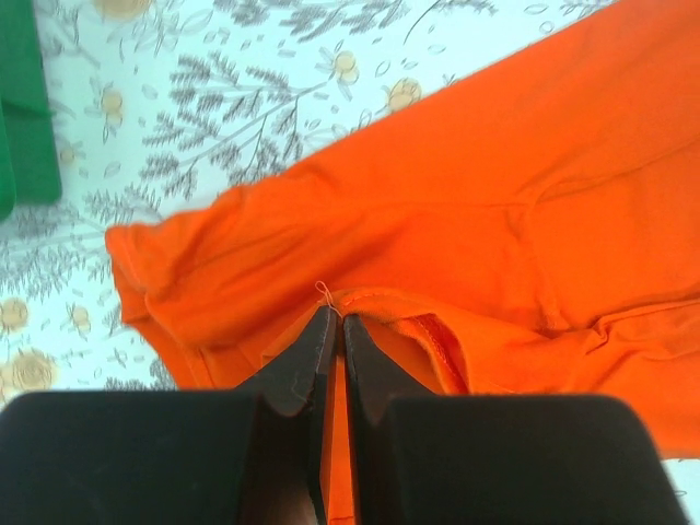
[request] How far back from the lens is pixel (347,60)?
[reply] I'd estimate 0.237 m.
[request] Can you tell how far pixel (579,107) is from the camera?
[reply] Looks like 0.222 m.
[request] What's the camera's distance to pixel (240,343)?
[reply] 0.244 m or so.
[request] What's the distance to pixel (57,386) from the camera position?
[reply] Roughly 0.271 m from the viewpoint.
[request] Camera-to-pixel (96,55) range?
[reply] Close to 0.247 m.
